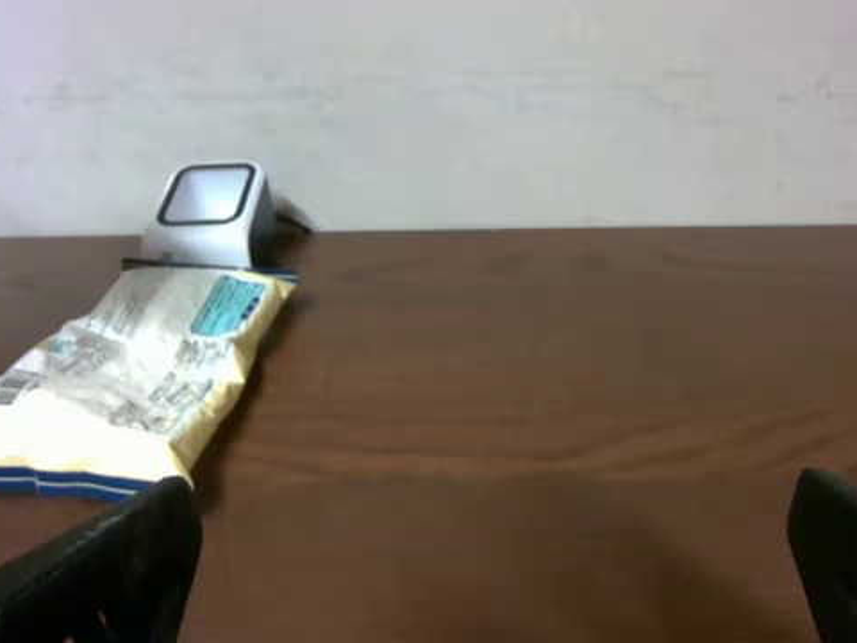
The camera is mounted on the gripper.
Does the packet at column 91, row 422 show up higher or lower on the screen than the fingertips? higher
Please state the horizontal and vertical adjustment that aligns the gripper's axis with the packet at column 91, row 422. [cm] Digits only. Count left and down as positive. [+19.9, +9.6]
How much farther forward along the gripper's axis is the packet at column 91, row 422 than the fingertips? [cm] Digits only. 16.8
